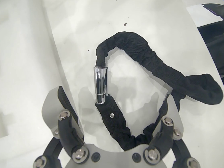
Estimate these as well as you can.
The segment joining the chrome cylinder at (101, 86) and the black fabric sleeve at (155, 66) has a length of eight centimetres.
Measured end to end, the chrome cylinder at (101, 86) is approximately five centimetres.
